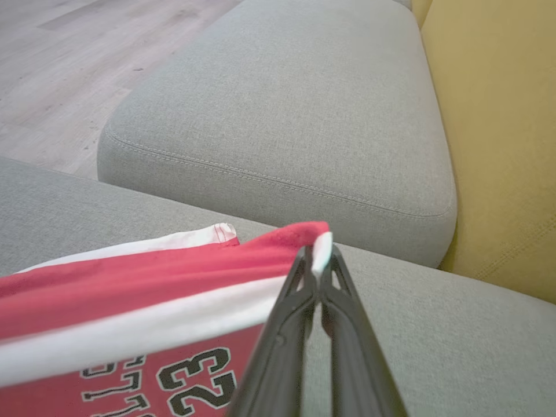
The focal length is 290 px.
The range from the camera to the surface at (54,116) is 0.98 m.
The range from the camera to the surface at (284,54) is 0.58 m.
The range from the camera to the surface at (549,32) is 0.35 m.
